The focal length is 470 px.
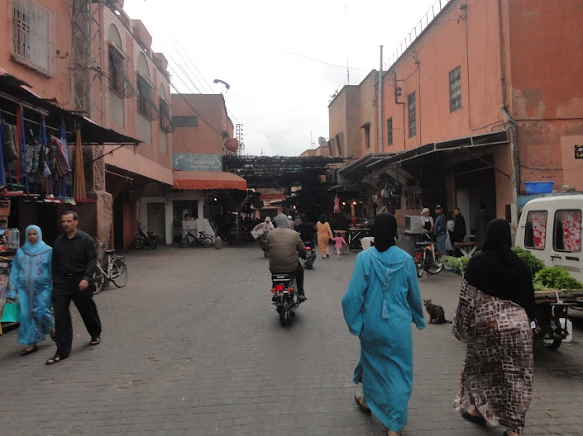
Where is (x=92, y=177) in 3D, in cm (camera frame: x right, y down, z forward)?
(-505, -104, 1187)

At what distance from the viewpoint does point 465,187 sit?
15424 millimetres

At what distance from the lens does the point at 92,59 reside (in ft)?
40.6

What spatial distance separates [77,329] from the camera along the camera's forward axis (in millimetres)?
7055

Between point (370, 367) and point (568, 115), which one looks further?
point (568, 115)

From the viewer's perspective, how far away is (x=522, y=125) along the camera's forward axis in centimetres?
1184

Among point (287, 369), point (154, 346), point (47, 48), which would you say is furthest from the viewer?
point (47, 48)

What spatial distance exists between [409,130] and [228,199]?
61.6 feet

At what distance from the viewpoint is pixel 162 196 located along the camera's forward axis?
26.3 meters

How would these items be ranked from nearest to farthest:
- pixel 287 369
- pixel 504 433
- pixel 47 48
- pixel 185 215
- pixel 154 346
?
pixel 504 433, pixel 287 369, pixel 154 346, pixel 47 48, pixel 185 215

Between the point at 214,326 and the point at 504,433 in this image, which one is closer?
the point at 504,433

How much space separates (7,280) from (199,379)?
4208 millimetres

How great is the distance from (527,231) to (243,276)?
7.87 meters

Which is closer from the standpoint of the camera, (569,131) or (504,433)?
(504,433)

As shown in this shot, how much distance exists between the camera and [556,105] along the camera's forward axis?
1184cm

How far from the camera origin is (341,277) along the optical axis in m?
12.5

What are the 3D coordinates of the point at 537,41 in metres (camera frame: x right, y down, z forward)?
(6.28, -4.50, 11.89)

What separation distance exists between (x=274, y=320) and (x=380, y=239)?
435cm

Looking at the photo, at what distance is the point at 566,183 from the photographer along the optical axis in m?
11.7

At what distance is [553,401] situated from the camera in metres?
4.12

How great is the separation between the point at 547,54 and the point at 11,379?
13.1 metres

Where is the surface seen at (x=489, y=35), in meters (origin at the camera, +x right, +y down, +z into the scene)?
(5.39, -4.98, 12.72)

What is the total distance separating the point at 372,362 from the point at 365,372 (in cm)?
17
